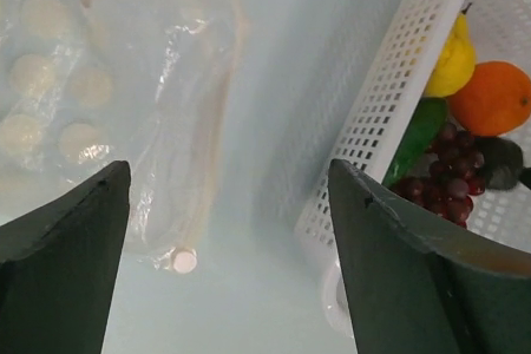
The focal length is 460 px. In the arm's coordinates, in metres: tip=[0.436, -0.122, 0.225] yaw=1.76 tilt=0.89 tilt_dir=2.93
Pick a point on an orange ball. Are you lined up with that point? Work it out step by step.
Orange ball: pixel (493, 103)
Going straight down, the gripper lands at: (107, 117)
Error right in the picture ~ 0.342 m
Error up in the picture ~ 0.001 m
Picture right, in the arm's axes = (cos(yaw), sin(yaw)) = (cos(1.76), sin(1.76)) = (-0.188, 0.982)
Picture up, in the arm's axes = (-sin(yaw), cos(yaw)) = (-0.982, -0.188)
Move = error right * picture right + error up * picture up = 0.342 * (-0.188, 0.982) + 0.001 * (-0.982, -0.188) = (-0.065, 0.336) m
Target = tip + move = (0.436, -0.122) + (-0.065, 0.336) = (0.371, 0.214) m
Distance to move = sqrt((-0.065)**2 + 0.336**2) = 0.342 m
Lined up (within 0.02 m)? 0.342 >= 0.02, so no
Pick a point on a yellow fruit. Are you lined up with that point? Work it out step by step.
Yellow fruit: pixel (454, 70)
Going straight down, the gripper lands at: (107, 117)
Error right in the picture ~ 0.288 m
Error up in the picture ~ 0.032 m
Picture right, in the arm's axes = (cos(yaw), sin(yaw)) = (cos(1.76), sin(1.76)) = (-0.188, 0.982)
Picture up, in the arm's axes = (-sin(yaw), cos(yaw)) = (-0.982, -0.188)
Move = error right * picture right + error up * picture up = 0.288 * (-0.188, 0.982) + 0.032 * (-0.982, -0.188) = (-0.086, 0.277) m
Target = tip + move = (0.436, -0.122) + (-0.086, 0.277) = (0.350, 0.155) m
Distance to move = sqrt((-0.086)**2 + 0.277**2) = 0.290 m
Lined up (within 0.02 m)? 0.290 >= 0.02, so no
